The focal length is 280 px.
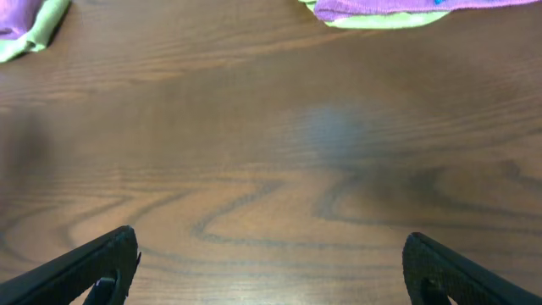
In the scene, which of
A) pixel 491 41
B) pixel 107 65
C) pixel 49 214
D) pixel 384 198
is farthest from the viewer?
pixel 107 65

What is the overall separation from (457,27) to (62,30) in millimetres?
672

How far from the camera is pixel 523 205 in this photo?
0.759 feet

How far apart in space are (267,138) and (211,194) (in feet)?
0.298

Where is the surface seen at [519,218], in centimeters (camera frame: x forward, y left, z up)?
(22.9, -21.1, -5.6)

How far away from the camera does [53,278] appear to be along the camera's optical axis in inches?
2.36

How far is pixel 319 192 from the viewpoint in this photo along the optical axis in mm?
282

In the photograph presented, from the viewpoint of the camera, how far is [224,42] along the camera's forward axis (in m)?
0.402

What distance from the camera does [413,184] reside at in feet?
0.856

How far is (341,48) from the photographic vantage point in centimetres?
34.2

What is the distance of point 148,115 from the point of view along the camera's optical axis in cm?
38.8

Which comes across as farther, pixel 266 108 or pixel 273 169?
pixel 266 108

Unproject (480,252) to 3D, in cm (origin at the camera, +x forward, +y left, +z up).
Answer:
(22.7, -17.7, -8.4)

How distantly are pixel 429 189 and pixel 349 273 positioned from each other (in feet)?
0.355

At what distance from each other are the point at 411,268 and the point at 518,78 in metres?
0.294

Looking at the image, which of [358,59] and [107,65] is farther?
[107,65]

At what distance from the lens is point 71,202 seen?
36.6cm

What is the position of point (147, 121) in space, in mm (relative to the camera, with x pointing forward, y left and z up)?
(384, 169, 42)

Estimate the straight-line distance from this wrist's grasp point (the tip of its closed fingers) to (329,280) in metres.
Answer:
0.184

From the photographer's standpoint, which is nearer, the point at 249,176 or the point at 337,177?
the point at 337,177

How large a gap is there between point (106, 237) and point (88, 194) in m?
0.343

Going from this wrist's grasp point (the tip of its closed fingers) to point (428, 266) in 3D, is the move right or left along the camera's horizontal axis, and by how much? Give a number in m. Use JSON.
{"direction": "right", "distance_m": 0.048}

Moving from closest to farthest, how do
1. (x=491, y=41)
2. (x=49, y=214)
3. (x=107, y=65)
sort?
(x=491, y=41) < (x=49, y=214) < (x=107, y=65)

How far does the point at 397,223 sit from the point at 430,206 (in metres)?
0.034

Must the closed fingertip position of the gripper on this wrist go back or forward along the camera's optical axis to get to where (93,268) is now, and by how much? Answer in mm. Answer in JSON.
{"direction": "back", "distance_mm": 22}

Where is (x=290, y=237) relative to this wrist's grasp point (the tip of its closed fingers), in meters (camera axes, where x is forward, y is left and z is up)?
(0.179, -0.022, -0.051)

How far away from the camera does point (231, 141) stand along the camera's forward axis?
33.4 cm
